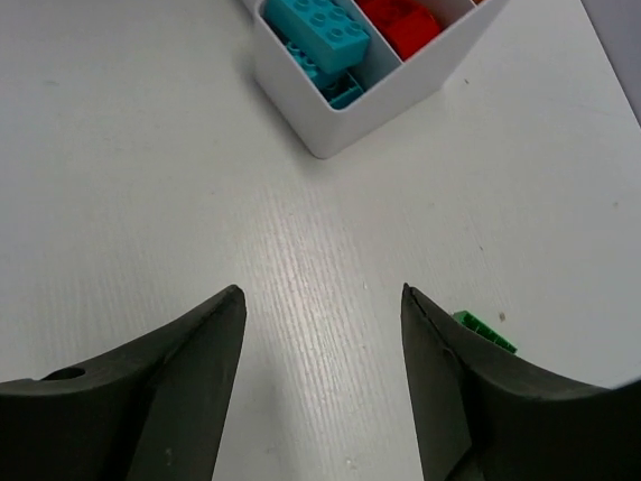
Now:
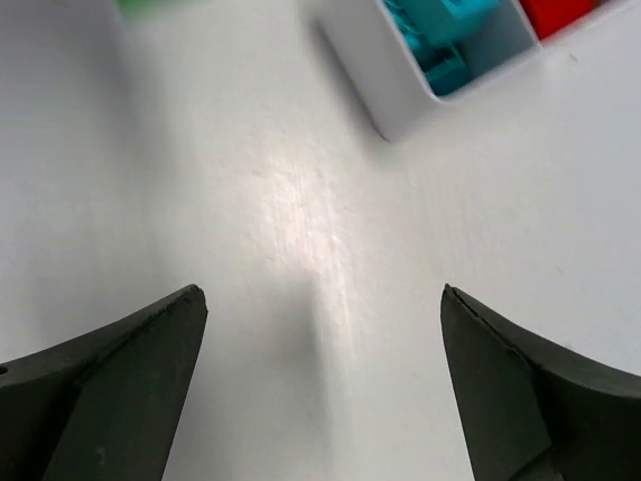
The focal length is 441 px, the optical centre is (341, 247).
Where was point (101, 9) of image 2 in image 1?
[83, 85]
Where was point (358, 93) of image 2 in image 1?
[289, 124]
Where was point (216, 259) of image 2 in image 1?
[184, 262]
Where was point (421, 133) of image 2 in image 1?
[345, 150]
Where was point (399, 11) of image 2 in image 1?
[300, 54]
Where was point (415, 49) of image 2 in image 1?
[314, 78]
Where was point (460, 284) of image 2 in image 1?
[393, 266]
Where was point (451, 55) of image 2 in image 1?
[353, 85]
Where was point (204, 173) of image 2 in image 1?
[170, 196]
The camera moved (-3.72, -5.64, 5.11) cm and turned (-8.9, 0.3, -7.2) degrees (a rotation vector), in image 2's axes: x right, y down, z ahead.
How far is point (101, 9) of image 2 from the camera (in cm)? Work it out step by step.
Match in image 1: (83, 85)
Lens distortion: small
Corrected for the turn = (83, 85) rotated by (8.9, -0.3, 7.2) degrees = (88, -34)
Disparity in y = -34 - 9 = -43 px
Pixels from centre = -34 - 247 = -281 px
Depth = (focal length * move down - pixels from centre * move ahead) / disparity = (441 * (-5.64) - (-281) * 5.11) / (-43) = (-2487.24 - (-1435.91)) / (-43) = -1051.33 / (-43) = 24.4 cm
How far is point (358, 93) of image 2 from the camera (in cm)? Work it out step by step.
Match in image 1: (289, 124)
Lens distortion: small
Corrected for the turn = (289, 124) rotated by (8.9, -0.3, 7.2) degrees = (305, 40)
Disparity in x = 305 - 358 = -53 px
Pixels from centre = 305 - 341 = -36 px
Depth = (focal length * move right - pixels from centre * move ahead) / disparity = (441 * (-3.72) - (-36) * 5.11) / (-53) = (-1640.52 - (-183.96)) / (-53) = -1456.56 / (-53) = 27.5 cm
